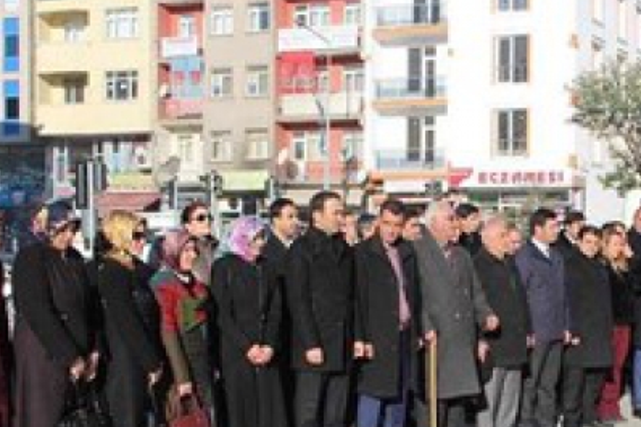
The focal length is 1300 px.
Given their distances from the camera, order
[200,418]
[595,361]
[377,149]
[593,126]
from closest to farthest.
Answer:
[200,418], [595,361], [593,126], [377,149]

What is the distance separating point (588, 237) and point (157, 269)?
4396 millimetres

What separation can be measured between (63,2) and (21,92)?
486 cm

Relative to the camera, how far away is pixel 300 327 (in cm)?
880

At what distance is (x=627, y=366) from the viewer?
40.1 ft

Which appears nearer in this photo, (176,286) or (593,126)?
(176,286)

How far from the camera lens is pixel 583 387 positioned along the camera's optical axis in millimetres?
11244

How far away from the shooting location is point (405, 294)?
377 inches

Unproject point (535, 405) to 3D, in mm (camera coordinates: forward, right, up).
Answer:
(10884, 1812, -1618)

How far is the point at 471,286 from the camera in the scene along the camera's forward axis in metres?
10.1

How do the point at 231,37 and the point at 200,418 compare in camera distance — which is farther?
the point at 231,37

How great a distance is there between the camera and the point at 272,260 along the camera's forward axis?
348 inches

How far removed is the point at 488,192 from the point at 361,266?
4490 cm

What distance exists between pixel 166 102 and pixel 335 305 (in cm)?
5396

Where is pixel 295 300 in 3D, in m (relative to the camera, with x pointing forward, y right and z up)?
(8.80, -0.17, -0.59)

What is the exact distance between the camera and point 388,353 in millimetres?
9236

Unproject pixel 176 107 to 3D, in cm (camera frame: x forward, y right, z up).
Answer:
(6176, -670, 495)

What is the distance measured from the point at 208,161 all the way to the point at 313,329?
52.3m

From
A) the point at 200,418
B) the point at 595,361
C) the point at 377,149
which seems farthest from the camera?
the point at 377,149

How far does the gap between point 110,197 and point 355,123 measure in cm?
1191

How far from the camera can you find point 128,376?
7458 mm

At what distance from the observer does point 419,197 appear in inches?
2159

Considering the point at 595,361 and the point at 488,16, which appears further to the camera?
the point at 488,16
